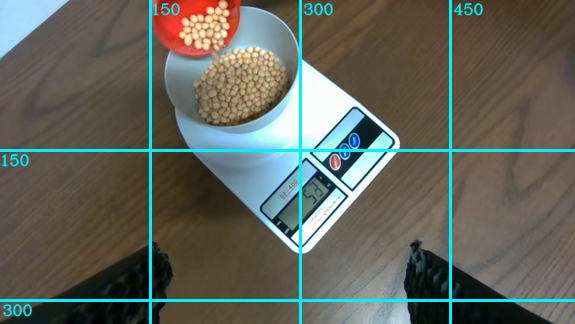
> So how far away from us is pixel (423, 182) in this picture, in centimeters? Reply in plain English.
29.2 centimeters, roughly.
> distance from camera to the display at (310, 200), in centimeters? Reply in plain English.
Around 28.0 centimeters.
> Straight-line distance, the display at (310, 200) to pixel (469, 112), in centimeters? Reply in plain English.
My estimate is 19.4 centimeters.
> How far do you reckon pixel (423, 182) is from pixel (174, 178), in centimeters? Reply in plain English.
The distance is about 26.1 centimeters.
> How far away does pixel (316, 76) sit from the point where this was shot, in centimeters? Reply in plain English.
It's 30.9 centimeters away.
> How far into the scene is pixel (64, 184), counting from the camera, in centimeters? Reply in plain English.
Somewhere near 33.0 centimeters.
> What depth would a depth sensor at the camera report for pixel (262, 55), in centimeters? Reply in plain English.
I'd estimate 29.5 centimeters.
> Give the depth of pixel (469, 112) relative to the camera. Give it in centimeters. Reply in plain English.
Maybe 30.6 centimeters.
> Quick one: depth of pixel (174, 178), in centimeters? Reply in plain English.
About 31.9 centimeters from the camera.
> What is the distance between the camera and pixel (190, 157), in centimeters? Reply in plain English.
Roughly 32.3 centimeters from the viewpoint.
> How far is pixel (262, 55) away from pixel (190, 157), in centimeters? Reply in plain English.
approx 13.5 centimeters
